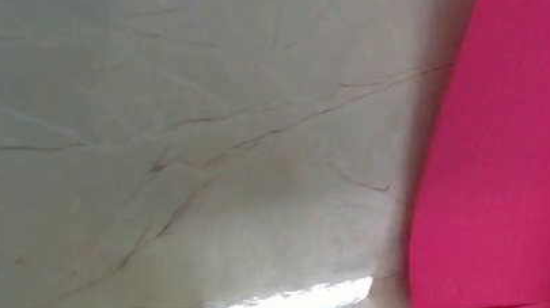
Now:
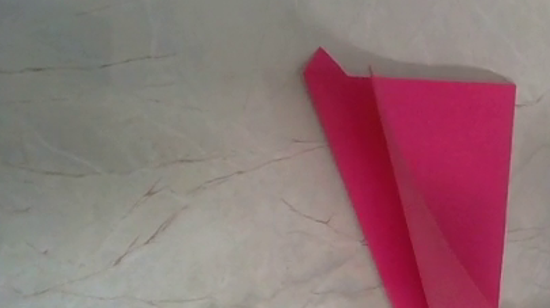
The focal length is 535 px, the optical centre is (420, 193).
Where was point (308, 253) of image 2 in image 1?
[365, 230]
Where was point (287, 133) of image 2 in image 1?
[331, 75]
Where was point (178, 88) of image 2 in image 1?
[183, 17]
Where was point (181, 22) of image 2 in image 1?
out of view
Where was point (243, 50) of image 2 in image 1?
out of view
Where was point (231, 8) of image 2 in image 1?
out of view
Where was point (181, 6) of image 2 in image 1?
out of view
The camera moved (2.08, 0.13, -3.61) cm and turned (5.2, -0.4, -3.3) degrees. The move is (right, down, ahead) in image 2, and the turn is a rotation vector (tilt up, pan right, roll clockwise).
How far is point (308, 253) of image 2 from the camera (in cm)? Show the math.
Same point in image 1: (365, 230)
Lens distortion: small
Without the rotation = (365, 230) rotated by (-5.2, 0.4, 3.3) degrees = (365, 276)
Shift in x = 365 - 308 = 57 px
Pixels from centre = 365 - 420 = -55 px
Depth = (focal length * move right - pixels from centre * move ahead) / shift = (535 * 2.08 - (-55) * (-3.61)) / 57 = (1112.8 - 198.55) / 57 = 914.25 / 57 = 16.0 cm
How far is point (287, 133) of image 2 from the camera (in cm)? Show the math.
Same point in image 1: (331, 75)
Lens distortion: small
Without the rotation = (331, 75) rotated by (-5.2, 0.4, 3.3) degrees = (342, 120)
Shift in x = 342 - 287 = 55 px
Pixels from centre = 342 - 420 = -78 px
Depth = (focal length * move right - pixels from centre * move ahead) / shift = (535 * 2.08 - (-78) * (-3.61)) / 55 = (1112.8 - 281.58) / 55 = 831.22 / 55 = 15.1 cm
